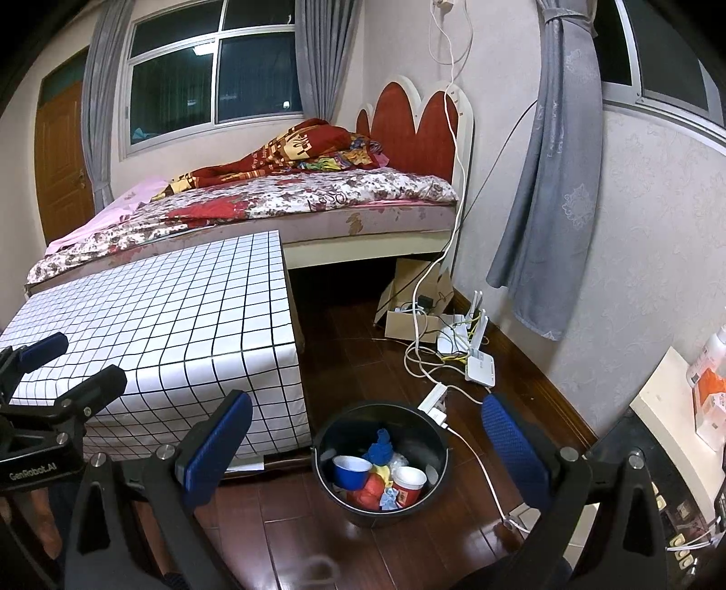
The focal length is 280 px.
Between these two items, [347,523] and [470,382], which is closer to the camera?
[347,523]

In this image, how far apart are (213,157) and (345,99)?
3.826ft

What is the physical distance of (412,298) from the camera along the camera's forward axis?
3.943 ft

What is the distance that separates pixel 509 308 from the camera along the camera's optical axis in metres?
0.932

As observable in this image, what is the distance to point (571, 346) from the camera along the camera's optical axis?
0.674m

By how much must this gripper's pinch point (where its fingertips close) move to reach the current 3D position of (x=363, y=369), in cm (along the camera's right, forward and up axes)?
(-1.0, 79.8, -15.5)

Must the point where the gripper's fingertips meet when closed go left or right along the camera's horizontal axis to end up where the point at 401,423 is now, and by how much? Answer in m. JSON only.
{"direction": "right", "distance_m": 0.074}

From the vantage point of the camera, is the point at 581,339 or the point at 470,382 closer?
the point at 581,339

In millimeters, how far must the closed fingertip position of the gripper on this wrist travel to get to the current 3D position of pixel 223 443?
71

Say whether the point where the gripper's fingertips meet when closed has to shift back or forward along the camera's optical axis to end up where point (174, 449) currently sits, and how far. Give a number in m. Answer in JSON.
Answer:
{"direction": "back", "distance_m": 0.066}

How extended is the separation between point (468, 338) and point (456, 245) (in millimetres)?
414

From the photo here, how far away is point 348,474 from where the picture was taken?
47.4 cm

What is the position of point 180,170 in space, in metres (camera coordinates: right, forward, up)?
(-1.476, 1.639, 1.134)

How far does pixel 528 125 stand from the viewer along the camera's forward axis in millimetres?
623

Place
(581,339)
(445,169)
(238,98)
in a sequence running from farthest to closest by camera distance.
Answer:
(238,98) → (445,169) → (581,339)

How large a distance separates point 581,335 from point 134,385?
1.037 metres

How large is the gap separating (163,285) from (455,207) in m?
1.035

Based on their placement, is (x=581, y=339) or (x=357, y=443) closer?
(x=357, y=443)

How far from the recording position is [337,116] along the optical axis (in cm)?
186.3

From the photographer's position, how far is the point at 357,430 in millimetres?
552

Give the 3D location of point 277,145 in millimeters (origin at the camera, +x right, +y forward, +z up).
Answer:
(-599, 1577, 1132)

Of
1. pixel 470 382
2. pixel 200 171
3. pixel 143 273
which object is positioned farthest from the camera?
pixel 200 171

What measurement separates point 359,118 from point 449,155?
129.4cm

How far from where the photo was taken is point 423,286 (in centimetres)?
120.2

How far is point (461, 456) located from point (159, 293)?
2.789ft

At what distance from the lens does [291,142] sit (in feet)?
4.797

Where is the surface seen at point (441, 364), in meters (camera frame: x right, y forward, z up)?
(0.266, 0.940, -0.182)
